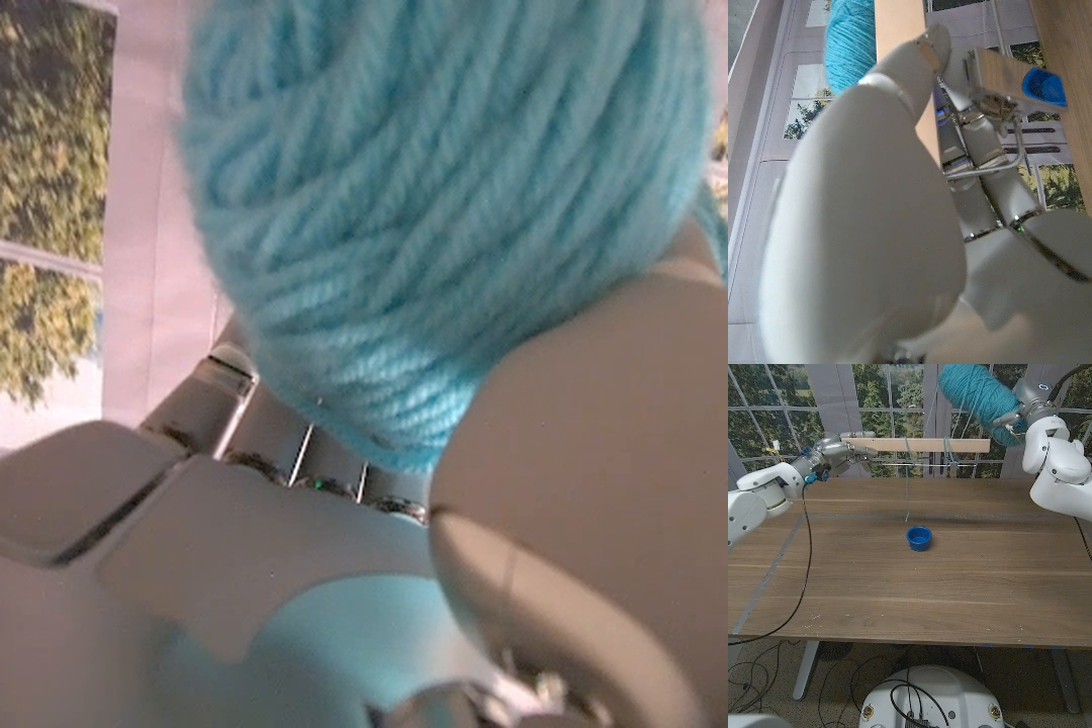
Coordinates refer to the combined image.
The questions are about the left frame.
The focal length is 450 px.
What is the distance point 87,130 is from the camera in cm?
39.3

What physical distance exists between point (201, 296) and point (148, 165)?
10.8 centimetres

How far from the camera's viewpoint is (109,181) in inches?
15.84

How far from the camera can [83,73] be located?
383 millimetres

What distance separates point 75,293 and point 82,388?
90 millimetres

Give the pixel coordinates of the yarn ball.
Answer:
[445, 203]

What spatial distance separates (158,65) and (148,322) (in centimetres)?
19.9

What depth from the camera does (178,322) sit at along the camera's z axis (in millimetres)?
434

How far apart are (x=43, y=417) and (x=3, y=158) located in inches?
8.85

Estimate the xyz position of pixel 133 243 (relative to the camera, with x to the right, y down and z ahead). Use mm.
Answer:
(-206, -99, 415)

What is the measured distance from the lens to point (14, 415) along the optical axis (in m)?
0.47

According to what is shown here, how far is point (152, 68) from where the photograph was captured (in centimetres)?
37.9

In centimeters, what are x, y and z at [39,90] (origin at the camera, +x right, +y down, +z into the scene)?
(-26.6, -20.8, 38.8)

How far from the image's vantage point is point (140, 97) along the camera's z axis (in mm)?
384

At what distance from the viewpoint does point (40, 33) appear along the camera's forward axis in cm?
37.6
